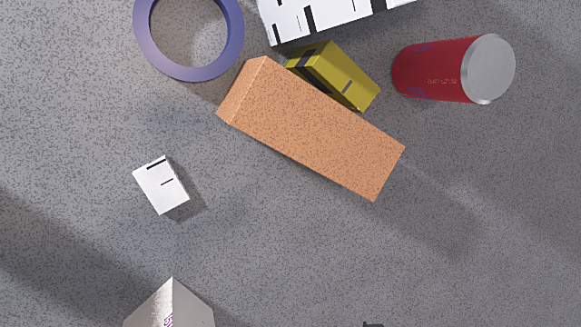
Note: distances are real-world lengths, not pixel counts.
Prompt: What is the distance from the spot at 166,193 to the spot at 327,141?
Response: around 18.1cm

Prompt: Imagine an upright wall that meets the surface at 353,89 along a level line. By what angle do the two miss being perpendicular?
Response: around 0 degrees

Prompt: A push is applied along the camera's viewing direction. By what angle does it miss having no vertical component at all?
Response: around 68 degrees

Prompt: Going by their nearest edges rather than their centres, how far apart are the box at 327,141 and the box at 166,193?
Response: around 6.9cm

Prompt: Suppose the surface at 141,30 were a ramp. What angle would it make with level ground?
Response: around 0 degrees

